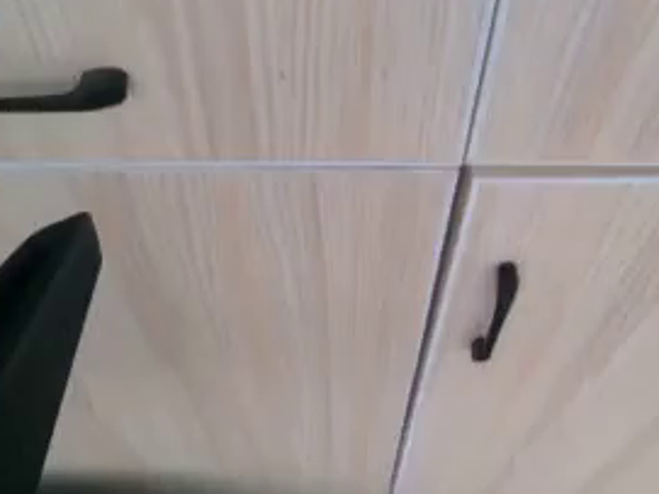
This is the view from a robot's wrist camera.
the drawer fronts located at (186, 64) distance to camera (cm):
34.7
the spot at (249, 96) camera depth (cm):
36.4
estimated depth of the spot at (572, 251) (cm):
48.7
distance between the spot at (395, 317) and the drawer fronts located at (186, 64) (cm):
27.4
